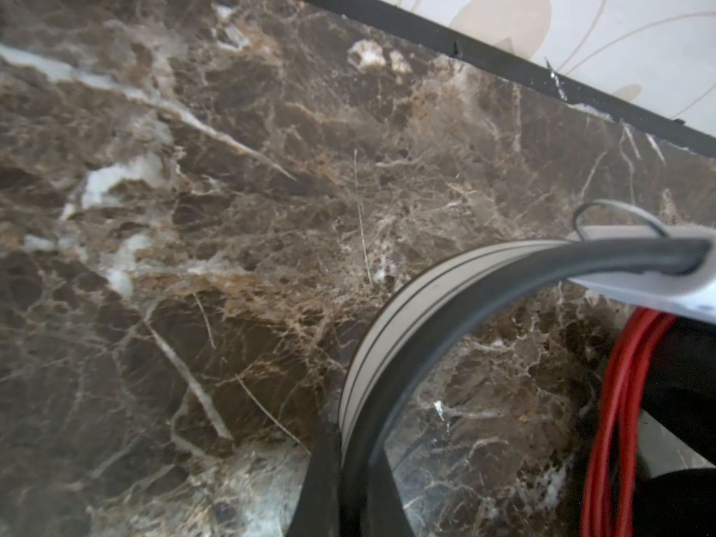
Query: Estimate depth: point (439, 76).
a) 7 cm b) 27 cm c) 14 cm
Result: c
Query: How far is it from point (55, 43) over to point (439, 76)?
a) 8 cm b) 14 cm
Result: b
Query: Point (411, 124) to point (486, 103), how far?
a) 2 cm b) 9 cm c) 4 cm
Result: c
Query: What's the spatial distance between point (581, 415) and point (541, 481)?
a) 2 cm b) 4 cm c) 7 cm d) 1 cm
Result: b
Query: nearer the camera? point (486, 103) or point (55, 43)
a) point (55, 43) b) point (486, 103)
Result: a
